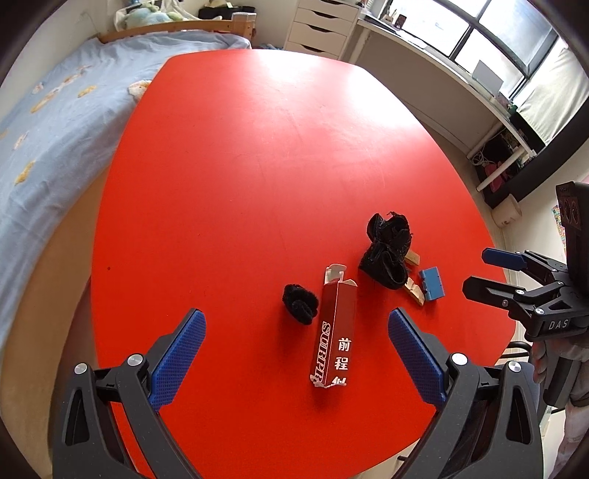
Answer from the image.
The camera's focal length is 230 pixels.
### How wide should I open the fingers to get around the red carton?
1.0 in.

